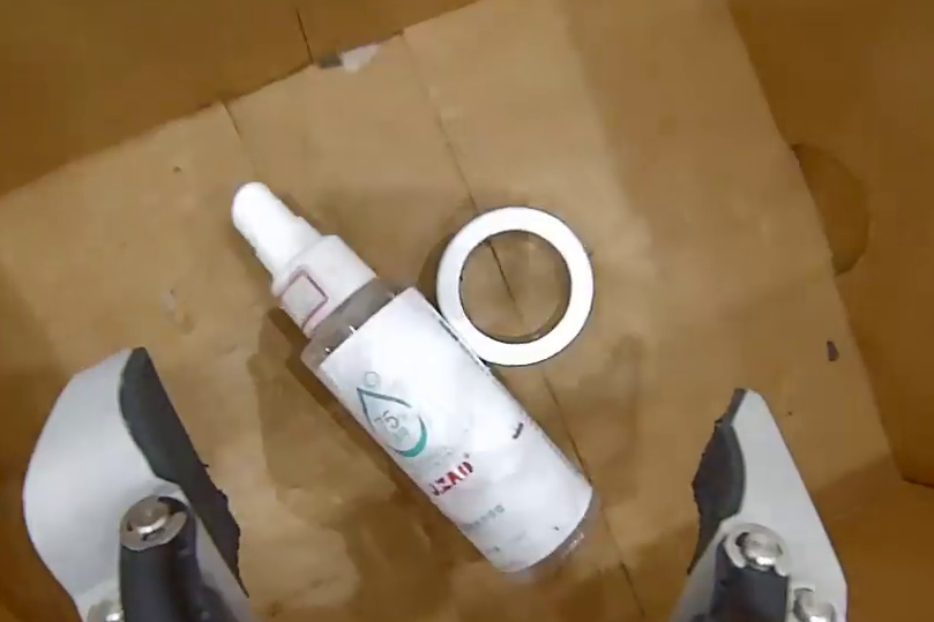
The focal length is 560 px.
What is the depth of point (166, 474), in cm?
8.6
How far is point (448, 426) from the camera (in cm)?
15.0
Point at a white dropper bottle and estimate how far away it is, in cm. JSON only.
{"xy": [430, 405], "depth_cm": 14.9}
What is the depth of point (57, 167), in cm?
16.7
